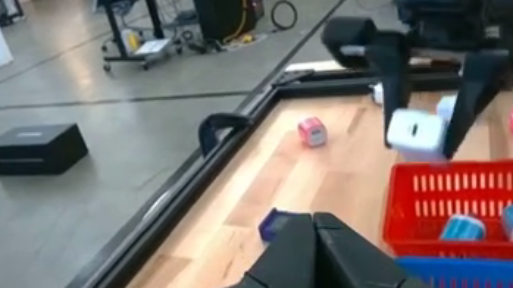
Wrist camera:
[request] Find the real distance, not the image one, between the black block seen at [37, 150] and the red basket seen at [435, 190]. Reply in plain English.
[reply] As the crow flies, the black block seen at [37, 150] to the red basket seen at [435, 190] is 273.6 centimetres.
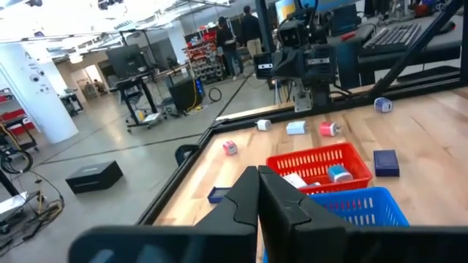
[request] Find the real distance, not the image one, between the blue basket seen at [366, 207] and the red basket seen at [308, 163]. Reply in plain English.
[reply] As the crow flies, the blue basket seen at [366, 207] to the red basket seen at [308, 163] is 14.3 centimetres.
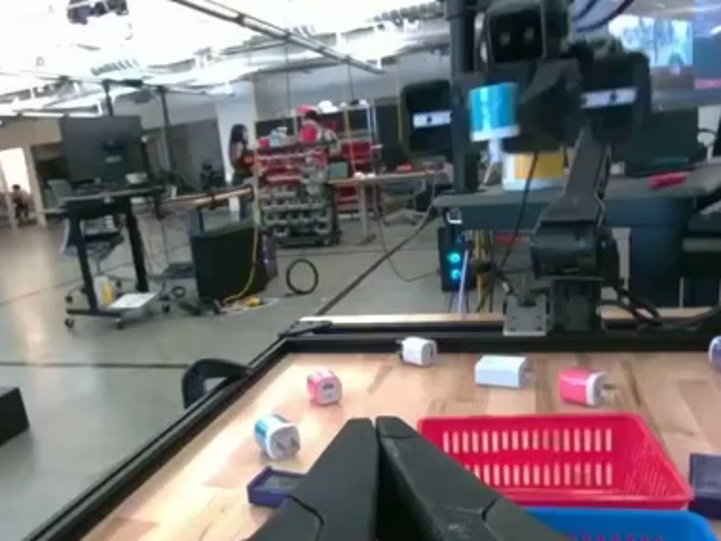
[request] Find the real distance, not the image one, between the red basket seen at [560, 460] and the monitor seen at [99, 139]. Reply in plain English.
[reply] As the crow flies, the red basket seen at [560, 460] to the monitor seen at [99, 139] is 384.6 centimetres.
